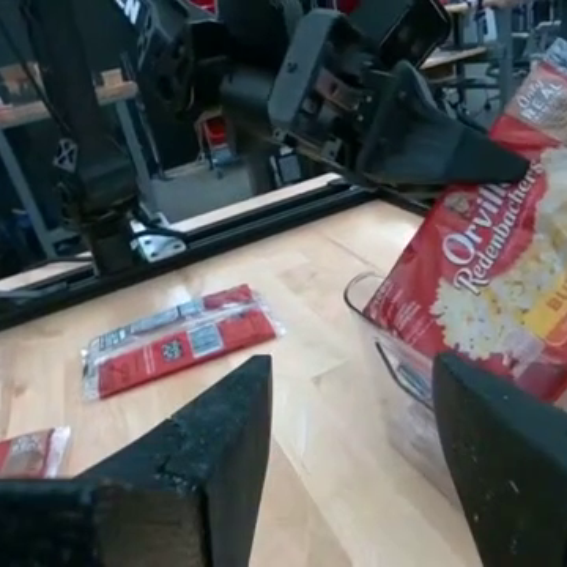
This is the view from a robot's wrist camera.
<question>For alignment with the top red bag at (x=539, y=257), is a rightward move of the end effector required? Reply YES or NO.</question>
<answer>YES.</answer>
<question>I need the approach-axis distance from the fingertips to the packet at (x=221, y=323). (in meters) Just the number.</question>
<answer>0.335</answer>
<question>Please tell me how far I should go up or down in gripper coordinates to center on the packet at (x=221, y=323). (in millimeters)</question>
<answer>down 143</answer>
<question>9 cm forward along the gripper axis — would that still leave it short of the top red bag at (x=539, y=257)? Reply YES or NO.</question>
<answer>YES.</answer>
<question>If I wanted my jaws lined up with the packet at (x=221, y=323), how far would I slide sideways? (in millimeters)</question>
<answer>left 85</answer>
